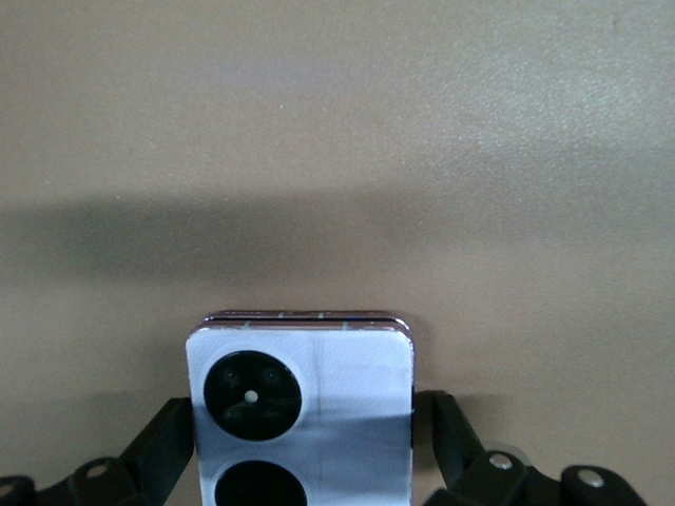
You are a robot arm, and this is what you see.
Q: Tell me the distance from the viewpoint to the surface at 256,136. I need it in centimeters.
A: Looks like 13.3cm.
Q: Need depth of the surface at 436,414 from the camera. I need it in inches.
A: 5.5in or so.
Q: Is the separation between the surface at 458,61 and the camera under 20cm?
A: Yes.
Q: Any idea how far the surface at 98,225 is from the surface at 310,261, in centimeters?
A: They're about 7.6cm apart.
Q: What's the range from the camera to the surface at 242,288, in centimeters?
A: 14.3cm from the camera.
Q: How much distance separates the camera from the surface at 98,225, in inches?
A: I'd say 5.6in.
